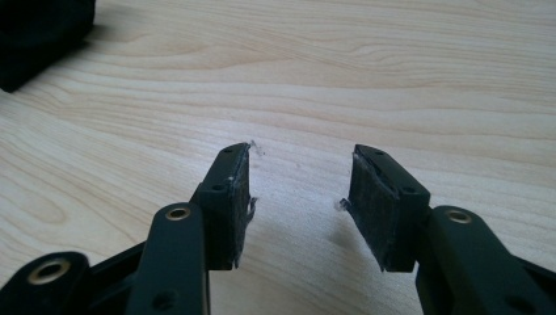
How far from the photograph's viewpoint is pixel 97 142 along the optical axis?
0.152 meters

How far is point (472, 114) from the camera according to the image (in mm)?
141

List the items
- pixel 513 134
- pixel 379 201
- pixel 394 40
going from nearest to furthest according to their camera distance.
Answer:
pixel 379 201 < pixel 513 134 < pixel 394 40

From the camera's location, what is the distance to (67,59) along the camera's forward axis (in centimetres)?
19.5

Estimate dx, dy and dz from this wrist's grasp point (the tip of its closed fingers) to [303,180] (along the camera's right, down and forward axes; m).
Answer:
(0.003, 0.002, 0.017)

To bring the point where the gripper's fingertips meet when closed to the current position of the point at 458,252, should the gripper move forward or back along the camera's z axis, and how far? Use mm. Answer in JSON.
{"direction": "back", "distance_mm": 54}

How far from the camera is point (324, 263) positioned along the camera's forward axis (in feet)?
0.358

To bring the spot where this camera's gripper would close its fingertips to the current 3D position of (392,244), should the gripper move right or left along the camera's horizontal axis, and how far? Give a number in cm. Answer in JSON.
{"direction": "right", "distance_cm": 2.2}

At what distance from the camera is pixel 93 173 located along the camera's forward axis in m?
0.141

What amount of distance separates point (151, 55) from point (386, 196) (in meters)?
0.178

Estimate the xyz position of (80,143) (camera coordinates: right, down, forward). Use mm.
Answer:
(-106, -8, 152)

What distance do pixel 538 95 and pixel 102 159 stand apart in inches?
8.85

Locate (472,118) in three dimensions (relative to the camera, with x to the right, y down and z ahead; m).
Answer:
(0.097, -0.020, 0.139)

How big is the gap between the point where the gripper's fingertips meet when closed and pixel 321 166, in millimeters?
24

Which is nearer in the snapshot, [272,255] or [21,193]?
[272,255]

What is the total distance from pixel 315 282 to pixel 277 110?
87 millimetres

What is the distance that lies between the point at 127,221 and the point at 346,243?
0.310 feet

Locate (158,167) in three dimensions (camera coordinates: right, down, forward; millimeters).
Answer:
(-58, 4, 140)

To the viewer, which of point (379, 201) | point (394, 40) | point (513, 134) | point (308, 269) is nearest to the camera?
point (379, 201)

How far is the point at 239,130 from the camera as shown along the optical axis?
0.484ft

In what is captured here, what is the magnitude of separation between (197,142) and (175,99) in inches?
1.46

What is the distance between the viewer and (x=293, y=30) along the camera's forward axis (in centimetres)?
19.0

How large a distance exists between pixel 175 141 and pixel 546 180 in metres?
0.170

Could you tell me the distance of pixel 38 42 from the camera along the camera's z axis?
0.172 metres

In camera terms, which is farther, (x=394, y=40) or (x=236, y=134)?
(x=394, y=40)

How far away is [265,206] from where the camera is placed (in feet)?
0.405
